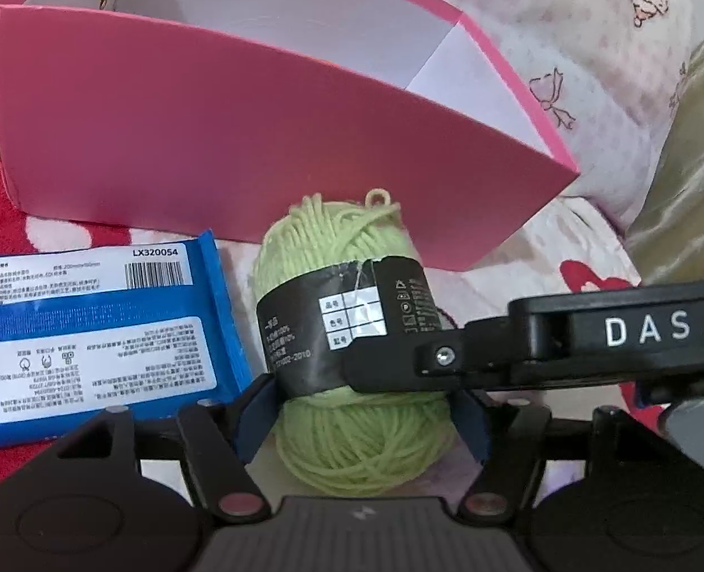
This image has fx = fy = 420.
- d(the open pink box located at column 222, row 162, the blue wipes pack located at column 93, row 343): 87 mm
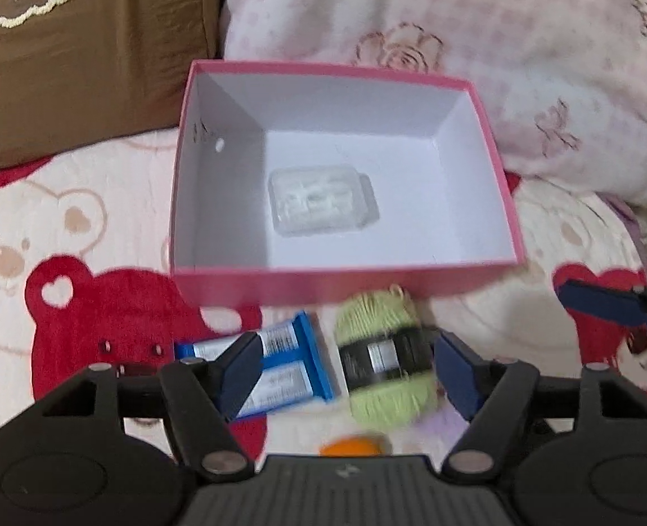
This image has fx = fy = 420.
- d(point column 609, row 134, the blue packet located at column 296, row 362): 460 mm
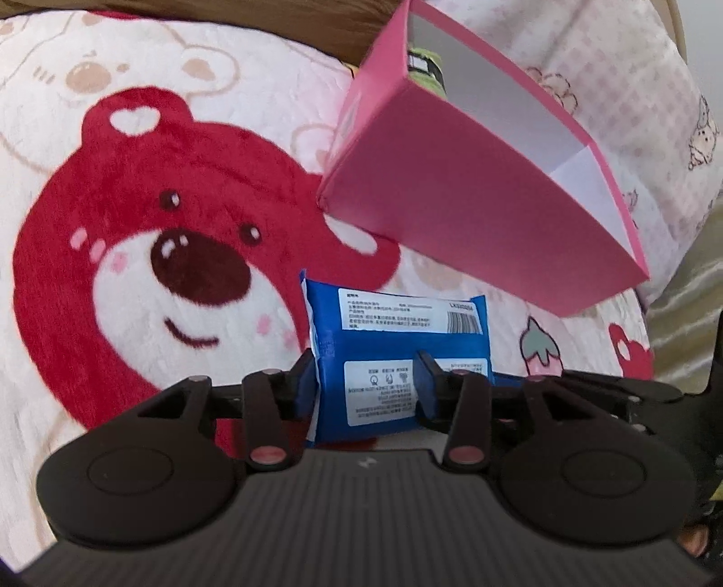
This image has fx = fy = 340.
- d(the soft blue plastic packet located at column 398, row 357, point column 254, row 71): 250 mm
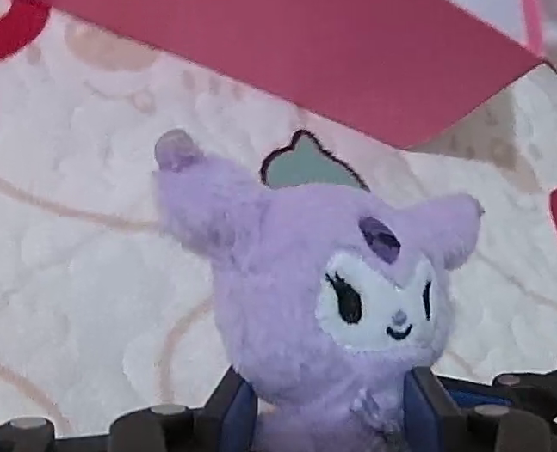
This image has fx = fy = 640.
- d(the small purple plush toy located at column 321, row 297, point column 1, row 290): 139 mm
